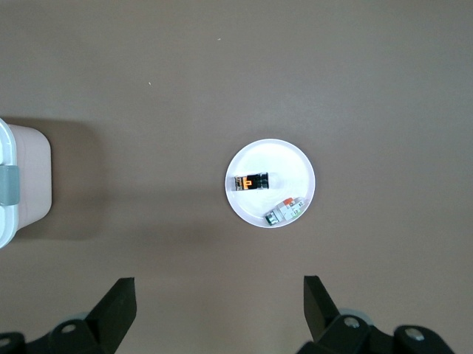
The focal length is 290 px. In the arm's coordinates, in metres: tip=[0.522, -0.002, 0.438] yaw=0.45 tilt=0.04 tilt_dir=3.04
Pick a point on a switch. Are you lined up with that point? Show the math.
Switch: pixel (249, 183)
Where the gripper would land: (238, 188)
Gap right in the image ≈ 0.022 m
Gap up in the image ≈ 0.011 m
Image right, in the arm's axes = (cos(yaw), sin(yaw)) = (cos(0.45), sin(0.45)) = (0.900, 0.435)
Image up, in the arm's axes = (-sin(yaw), cos(yaw)) = (-0.435, 0.900)
Move = gap right × image right + gap up × image up = 0.022 × (0.900, 0.435) + 0.011 × (-0.435, 0.900) = (0.015, 0.019) m
Target = tip + move = (0.522, -0.002) + (0.015, 0.019) = (0.537, 0.017) m
Distance to move = √(0.015² + 0.019²) = 0.024 m
Lined up (within 0.02 m)? 0.024 ≥ 0.02, so no
